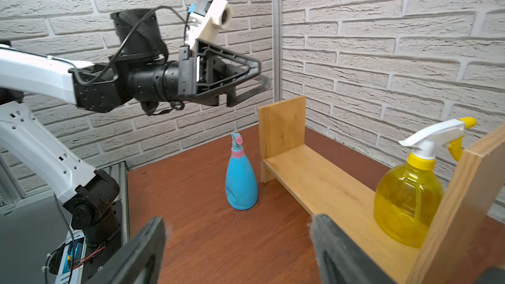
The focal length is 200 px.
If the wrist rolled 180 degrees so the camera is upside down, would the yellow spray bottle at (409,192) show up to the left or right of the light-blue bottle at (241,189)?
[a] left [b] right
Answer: a
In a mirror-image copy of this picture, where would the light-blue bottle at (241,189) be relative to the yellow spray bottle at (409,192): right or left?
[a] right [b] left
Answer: a
